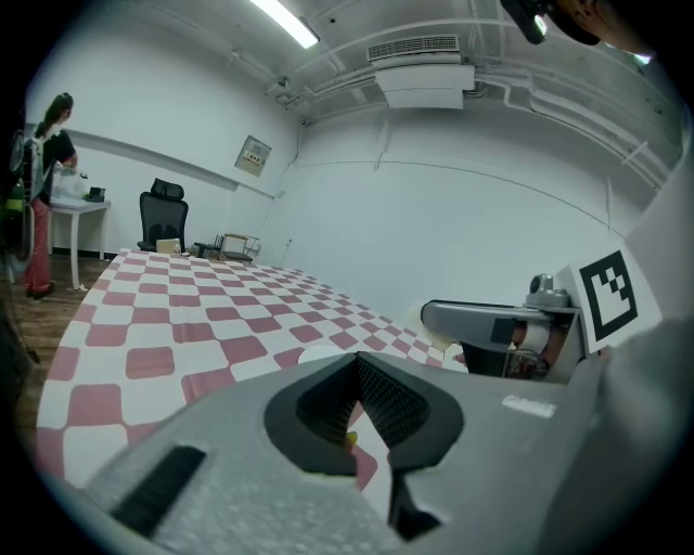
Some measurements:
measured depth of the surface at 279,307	0.5 metres
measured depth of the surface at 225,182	1.9 metres
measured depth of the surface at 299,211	2.3 metres
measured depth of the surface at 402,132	1.6 metres
